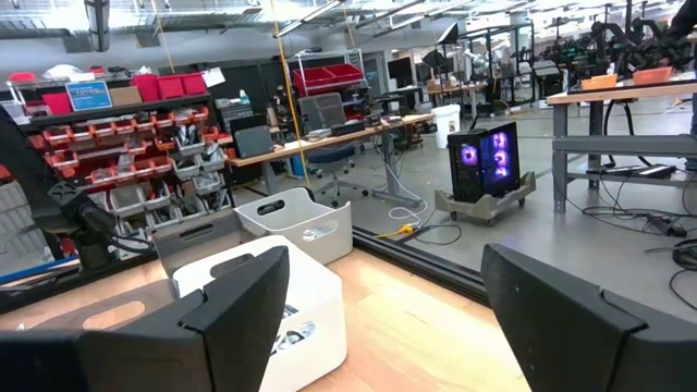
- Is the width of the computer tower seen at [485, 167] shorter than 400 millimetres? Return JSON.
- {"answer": false}
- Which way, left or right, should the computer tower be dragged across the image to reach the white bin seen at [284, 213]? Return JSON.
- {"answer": "left"}
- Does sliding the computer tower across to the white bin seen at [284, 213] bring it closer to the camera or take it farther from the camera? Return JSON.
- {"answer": "closer"}
